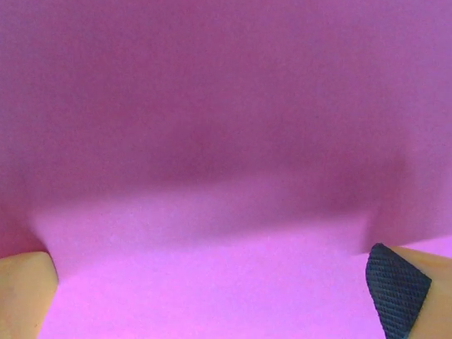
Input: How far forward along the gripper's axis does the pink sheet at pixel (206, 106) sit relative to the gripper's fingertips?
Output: 0.005 m.
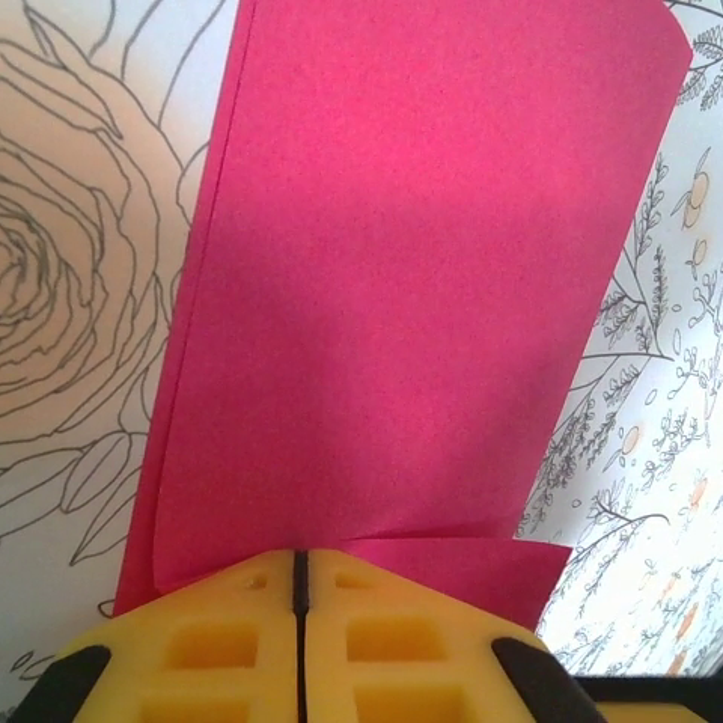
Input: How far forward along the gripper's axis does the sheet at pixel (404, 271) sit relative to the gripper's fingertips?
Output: 0.017 m.
